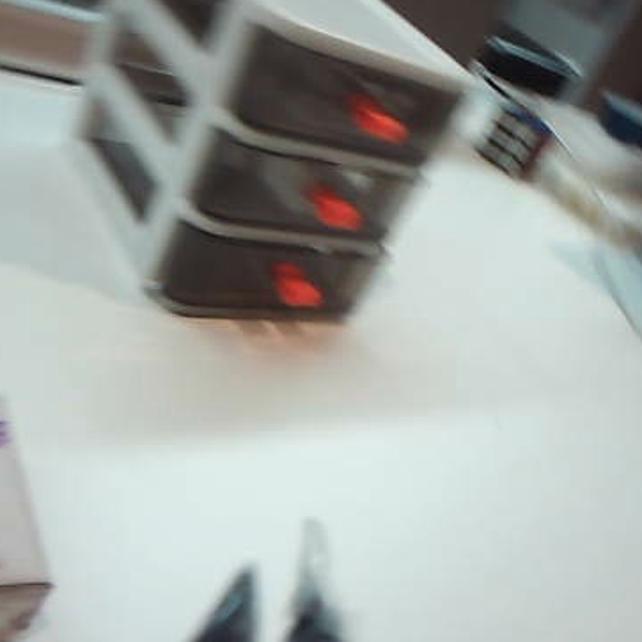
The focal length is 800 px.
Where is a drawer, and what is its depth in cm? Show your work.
Position in the image: (300, 93)
Endpoints: (329, 144), (355, 65)
Apparent size = sqrt((355 - 329)^2 + (144 - 65)^2) = 83 px
Actual size ≈ 4.0 cm
Distance = focal length * actual size / apparent size = 800 * 4.0 / 83 = 38.6 cm
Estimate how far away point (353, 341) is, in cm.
46.7
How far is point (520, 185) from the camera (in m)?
0.93
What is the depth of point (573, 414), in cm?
52.8
